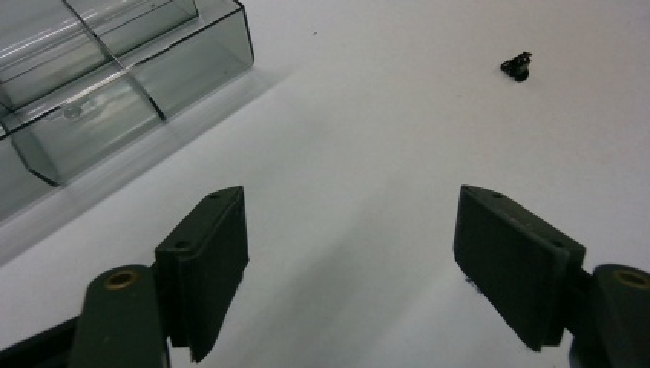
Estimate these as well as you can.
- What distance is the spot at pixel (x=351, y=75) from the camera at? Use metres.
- 0.202 m
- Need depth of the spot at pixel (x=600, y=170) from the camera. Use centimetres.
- 17.1 cm
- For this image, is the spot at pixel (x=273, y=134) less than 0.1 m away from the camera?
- no
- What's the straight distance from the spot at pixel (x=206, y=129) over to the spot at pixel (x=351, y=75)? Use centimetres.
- 9.1 cm
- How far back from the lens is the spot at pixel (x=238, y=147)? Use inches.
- 7.0 in
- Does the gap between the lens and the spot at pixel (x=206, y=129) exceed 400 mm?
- no
